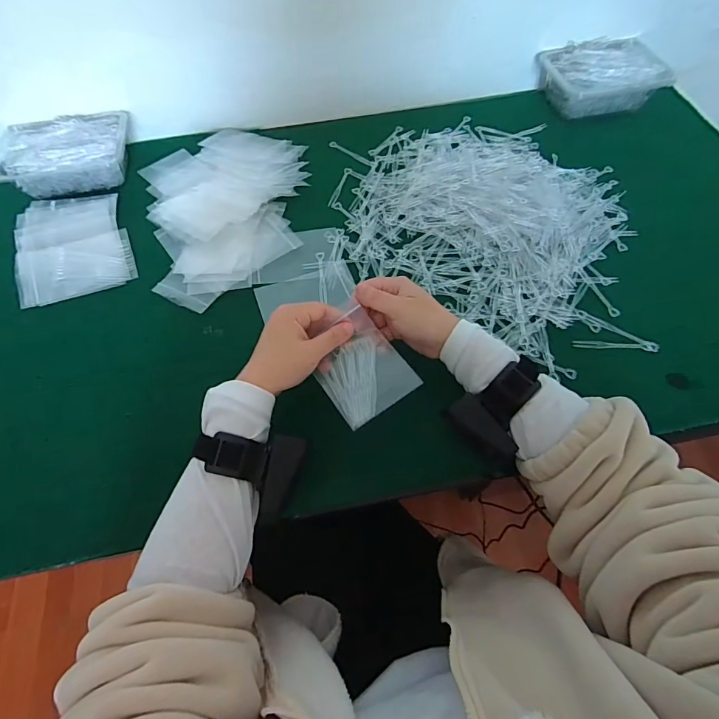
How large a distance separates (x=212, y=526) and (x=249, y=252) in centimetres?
33.5

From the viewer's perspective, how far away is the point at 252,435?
37.6cm

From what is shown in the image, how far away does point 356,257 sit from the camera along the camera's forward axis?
1.769ft

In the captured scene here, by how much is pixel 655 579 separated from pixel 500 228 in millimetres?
406

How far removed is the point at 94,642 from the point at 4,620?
3.418 feet

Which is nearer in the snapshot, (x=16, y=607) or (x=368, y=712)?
(x=368, y=712)

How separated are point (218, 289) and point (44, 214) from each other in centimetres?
29.3

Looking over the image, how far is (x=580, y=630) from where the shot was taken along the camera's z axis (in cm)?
27.8

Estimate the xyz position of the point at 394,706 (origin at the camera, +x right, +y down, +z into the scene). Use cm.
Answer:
(2.5, 24.9, 29.8)

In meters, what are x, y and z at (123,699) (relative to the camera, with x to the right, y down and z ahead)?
(-0.141, 0.203, 0.248)

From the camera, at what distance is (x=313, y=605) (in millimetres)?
483

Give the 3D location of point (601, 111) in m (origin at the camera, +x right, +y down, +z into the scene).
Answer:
(0.376, -0.387, 0.647)

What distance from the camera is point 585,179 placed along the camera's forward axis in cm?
58.4

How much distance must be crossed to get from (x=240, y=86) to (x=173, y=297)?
1.917 feet

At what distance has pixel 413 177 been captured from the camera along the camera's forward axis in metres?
0.595

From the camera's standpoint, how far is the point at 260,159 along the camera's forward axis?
61.7 cm

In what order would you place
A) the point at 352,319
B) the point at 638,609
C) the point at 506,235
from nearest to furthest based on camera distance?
the point at 638,609 → the point at 352,319 → the point at 506,235

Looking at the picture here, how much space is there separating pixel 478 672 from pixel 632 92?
76.8 centimetres

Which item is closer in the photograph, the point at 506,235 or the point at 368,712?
the point at 368,712

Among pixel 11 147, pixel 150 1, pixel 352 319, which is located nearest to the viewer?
pixel 352 319

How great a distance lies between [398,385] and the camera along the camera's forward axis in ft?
1.296

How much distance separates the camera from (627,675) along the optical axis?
0.233 m

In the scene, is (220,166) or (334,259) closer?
(334,259)
